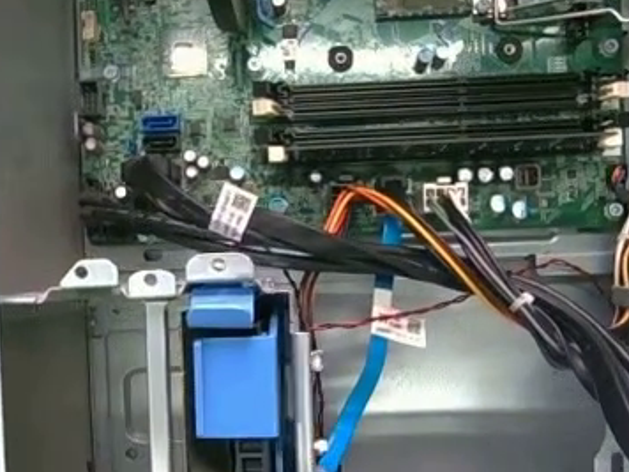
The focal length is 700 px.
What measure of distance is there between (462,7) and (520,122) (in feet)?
0.19

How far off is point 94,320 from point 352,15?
185 mm

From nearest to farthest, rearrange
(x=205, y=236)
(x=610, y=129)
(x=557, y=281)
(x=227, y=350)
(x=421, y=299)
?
(x=227, y=350), (x=205, y=236), (x=421, y=299), (x=610, y=129), (x=557, y=281)

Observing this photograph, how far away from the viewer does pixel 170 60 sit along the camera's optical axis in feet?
1.06

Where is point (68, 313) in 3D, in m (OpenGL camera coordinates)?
(-0.108, -0.034, -0.296)

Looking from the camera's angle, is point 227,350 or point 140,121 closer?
point 227,350

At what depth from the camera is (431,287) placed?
0.28 meters

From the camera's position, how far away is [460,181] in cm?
31.2

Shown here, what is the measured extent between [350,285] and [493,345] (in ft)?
0.30

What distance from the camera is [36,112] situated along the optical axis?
0.24 m

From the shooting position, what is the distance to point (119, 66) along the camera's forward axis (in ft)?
1.05

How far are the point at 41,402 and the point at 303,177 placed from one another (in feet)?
0.48

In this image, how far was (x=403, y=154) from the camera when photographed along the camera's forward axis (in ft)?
1.02

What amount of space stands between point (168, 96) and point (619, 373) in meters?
0.22

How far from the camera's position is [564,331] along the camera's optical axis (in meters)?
0.27

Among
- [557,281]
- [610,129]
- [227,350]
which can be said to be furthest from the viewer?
[557,281]

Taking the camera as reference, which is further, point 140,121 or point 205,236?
point 140,121

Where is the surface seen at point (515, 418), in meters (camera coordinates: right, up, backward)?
(0.095, -0.087, -0.336)

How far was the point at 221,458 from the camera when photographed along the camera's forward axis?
180 mm

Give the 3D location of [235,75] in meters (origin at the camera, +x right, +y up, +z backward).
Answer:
(-0.036, 0.073, -0.323)

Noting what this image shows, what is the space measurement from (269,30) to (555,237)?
0.524 feet

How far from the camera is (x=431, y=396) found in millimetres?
336

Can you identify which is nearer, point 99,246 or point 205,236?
point 205,236
